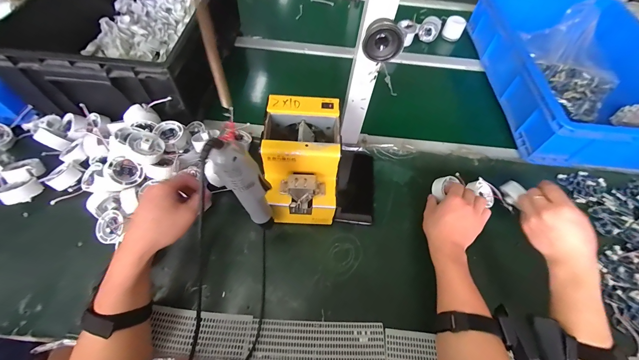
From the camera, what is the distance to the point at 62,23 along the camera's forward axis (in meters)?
0.66

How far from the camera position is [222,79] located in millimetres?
232

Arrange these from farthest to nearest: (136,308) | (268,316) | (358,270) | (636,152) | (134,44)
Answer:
(134,44)
(636,152)
(358,270)
(268,316)
(136,308)

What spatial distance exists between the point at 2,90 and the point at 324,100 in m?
0.63

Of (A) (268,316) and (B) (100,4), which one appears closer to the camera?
(A) (268,316)

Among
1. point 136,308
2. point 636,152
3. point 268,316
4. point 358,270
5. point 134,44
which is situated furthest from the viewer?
point 134,44

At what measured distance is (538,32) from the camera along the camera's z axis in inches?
29.88

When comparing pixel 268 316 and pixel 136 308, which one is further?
pixel 268 316

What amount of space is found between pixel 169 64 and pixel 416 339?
60.0 centimetres

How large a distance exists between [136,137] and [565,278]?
697mm

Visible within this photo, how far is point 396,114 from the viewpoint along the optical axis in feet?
2.33

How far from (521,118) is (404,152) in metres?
0.29

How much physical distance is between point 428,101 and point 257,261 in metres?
0.60

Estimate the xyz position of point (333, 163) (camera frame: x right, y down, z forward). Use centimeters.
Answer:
(2.1, -2.5, 42.4)

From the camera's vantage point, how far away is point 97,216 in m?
0.46

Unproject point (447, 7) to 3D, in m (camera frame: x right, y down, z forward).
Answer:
(0.452, -0.605, 0.953)

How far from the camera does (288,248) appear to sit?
0.48m

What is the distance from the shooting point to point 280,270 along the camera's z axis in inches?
18.01

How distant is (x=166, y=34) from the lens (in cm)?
69.6

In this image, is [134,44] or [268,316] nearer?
[268,316]

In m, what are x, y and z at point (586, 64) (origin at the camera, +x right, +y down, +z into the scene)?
(0.681, -0.295, 0.689)

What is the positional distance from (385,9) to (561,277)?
0.45m

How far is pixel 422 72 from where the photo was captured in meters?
0.79
